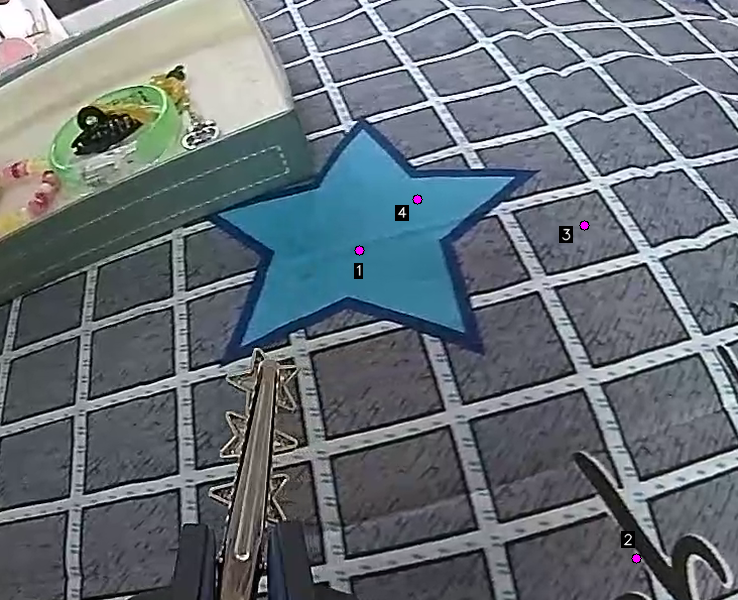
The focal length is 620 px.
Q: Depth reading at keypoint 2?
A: 14.6cm
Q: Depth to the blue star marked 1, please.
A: 23.2cm
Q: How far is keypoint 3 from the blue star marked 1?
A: 8.5cm
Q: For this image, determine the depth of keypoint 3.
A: 22.0cm
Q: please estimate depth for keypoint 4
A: 24.4cm
